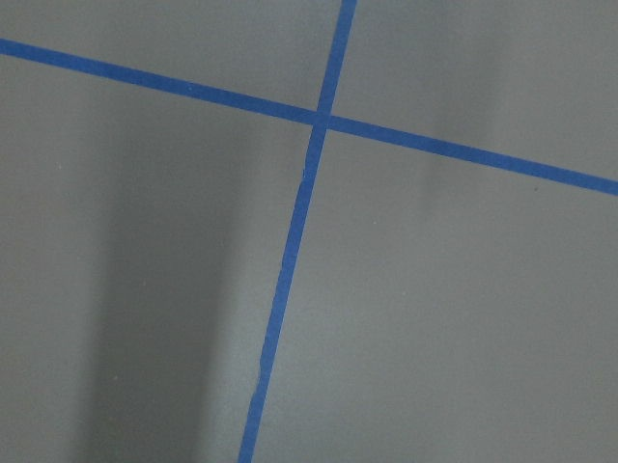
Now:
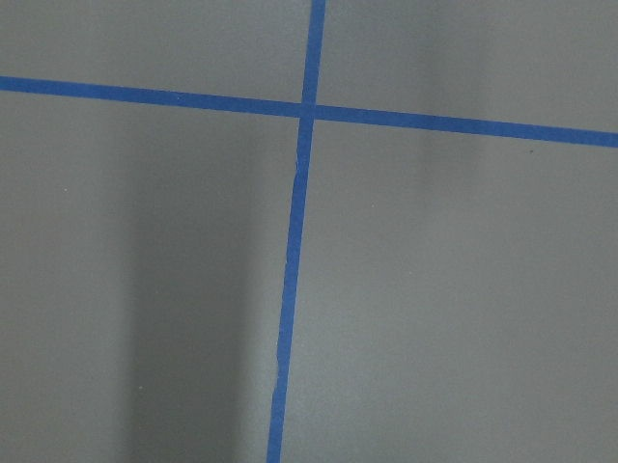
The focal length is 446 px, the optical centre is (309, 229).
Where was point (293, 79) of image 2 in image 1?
[310, 86]
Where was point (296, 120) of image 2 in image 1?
[310, 127]
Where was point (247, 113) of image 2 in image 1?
[260, 114]
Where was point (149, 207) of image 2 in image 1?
[147, 197]
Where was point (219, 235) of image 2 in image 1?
[216, 234]
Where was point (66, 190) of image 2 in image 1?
[62, 168]
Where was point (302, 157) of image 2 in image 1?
[310, 166]
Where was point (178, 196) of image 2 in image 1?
[178, 189]
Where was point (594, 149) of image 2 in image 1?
[594, 194]
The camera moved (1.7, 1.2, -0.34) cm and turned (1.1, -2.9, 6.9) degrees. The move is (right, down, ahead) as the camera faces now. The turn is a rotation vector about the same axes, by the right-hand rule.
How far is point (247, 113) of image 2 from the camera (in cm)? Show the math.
Match in image 1: (260, 114)
Lens distortion: small
With the camera's turn undone = (260, 114) rotated by (-1.1, 2.9, -6.9) degrees = (270, 129)
Disparity in x = 270 - 247 = 23 px
Pixels from centre = 270 - 309 = -39 px
Depth = (focal length × move right - pixels from centre × move ahead) / disparity = (446 × 1.7 - (-39) × (-0.34)) / 23 = (758.2 - 13.26) / 23 = 744.94 / 23 = 32.4 cm
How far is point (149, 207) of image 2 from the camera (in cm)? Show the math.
Match in image 1: (147, 197)
Lens distortion: small
With the camera's turn undone = (147, 197) rotated by (-1.1, 2.9, -6.9) degrees = (170, 224)
Disparity in x = 170 - 149 = 21 px
Pixels from centre = 170 - 309 = -139 px
Depth = (focal length × move right - pixels from centre × move ahead) / disparity = (446 × 1.7 - (-139) × (-0.34)) / 21 = (758.2 - 47.26) / 21 = 710.94 / 21 = 33.9 cm
